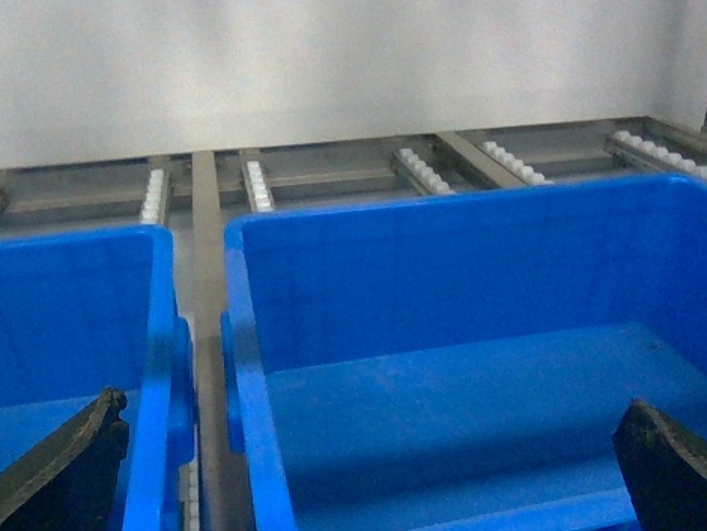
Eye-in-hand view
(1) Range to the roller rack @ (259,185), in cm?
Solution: Looks like 98.2cm.
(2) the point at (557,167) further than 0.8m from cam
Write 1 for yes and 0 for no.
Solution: 1
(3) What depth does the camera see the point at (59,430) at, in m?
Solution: The depth is 0.084m.
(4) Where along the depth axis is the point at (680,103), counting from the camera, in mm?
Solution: It's about 1243mm away.
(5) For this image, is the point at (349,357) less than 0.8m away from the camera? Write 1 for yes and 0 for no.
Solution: 1
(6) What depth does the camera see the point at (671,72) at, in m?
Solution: That's 1.215m.
